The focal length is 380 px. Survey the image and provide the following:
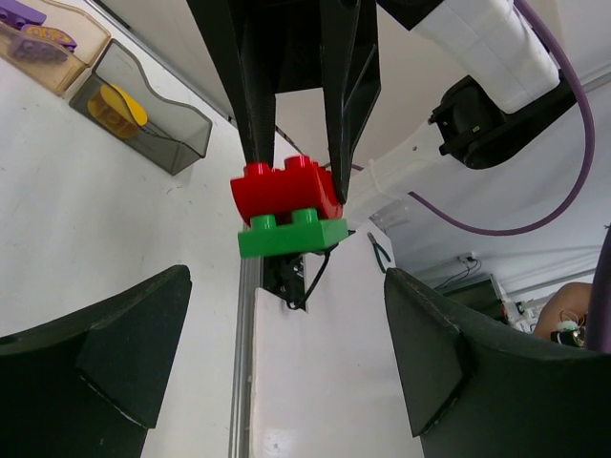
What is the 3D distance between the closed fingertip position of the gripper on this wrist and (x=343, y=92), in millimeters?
77

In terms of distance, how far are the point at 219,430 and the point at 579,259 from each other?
121.68 inches

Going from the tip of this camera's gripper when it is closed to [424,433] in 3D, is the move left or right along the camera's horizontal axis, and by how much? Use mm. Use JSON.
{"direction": "right", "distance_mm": 40}

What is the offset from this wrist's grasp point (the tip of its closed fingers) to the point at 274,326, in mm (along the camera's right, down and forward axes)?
(-31, 129, 429)

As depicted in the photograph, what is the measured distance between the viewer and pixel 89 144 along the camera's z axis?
44.3 centimetres

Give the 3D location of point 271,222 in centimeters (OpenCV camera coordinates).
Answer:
(-0.9, -0.3, 13.4)

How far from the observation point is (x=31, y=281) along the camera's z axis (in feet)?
1.103

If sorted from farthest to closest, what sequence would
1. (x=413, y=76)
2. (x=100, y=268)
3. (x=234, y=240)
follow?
(x=413, y=76), (x=234, y=240), (x=100, y=268)

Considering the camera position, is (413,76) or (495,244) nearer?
(413,76)

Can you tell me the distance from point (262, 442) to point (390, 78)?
66.5 cm

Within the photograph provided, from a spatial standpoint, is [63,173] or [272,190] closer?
[272,190]

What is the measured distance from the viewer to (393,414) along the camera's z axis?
0.786 meters

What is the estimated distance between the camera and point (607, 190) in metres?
1.725

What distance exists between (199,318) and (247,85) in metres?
0.374

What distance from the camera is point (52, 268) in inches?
13.98

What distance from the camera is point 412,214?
1199mm

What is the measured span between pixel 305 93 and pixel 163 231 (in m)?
0.447

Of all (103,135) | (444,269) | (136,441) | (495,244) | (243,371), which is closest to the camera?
(136,441)

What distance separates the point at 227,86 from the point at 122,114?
35.8 centimetres

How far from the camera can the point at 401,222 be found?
1.174m

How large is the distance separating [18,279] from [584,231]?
2.740 metres

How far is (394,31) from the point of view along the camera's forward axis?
2.159 feet

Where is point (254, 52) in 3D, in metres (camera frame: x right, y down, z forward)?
(-0.020, -0.084, 0.174)

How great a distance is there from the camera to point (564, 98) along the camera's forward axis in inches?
13.74

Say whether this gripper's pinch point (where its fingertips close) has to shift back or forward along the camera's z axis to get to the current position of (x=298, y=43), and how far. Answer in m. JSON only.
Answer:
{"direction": "forward", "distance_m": 0.035}

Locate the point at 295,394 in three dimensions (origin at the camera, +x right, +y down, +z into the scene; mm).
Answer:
(-4, 242, 558)
